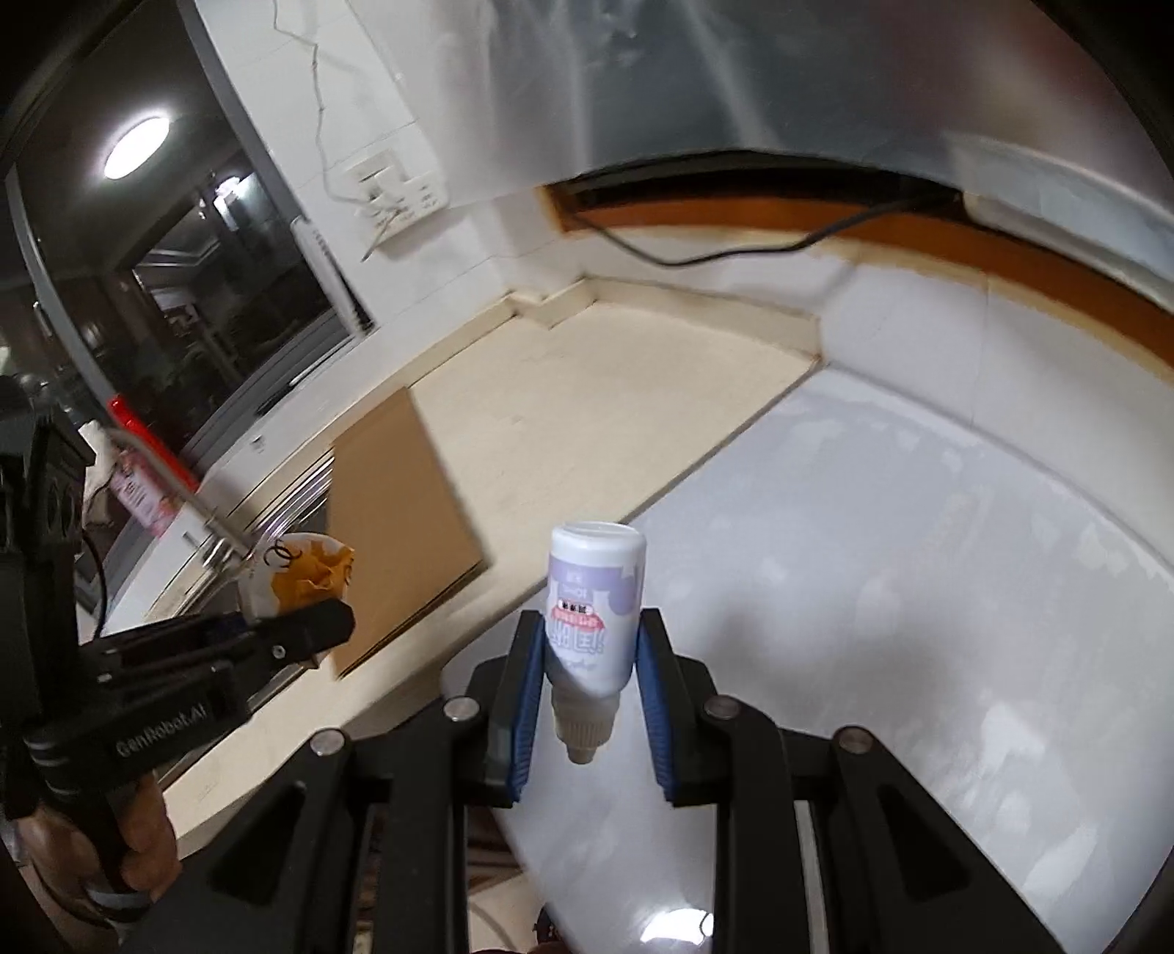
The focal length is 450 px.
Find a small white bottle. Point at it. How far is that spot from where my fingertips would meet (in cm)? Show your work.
Where the fingertips would meet: pixel (594, 630), depth ≈ 12.9 cm
Small white bottle: pixel (596, 561), depth ≈ 10.3 cm
Forward = object depth - fingertip depth = 10.3 - 12.9 = -2.6 cm
Right of the fingertips ≈ 0.0 cm
Down from the fingertips ≈ -2.4 cm
Distance = √(forward² + right² + down²) = √((-2.6)² + 0.0² + (-2.4)²) = 3.5 cm
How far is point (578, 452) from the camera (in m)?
0.385
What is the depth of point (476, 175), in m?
0.399
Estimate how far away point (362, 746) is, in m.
0.070
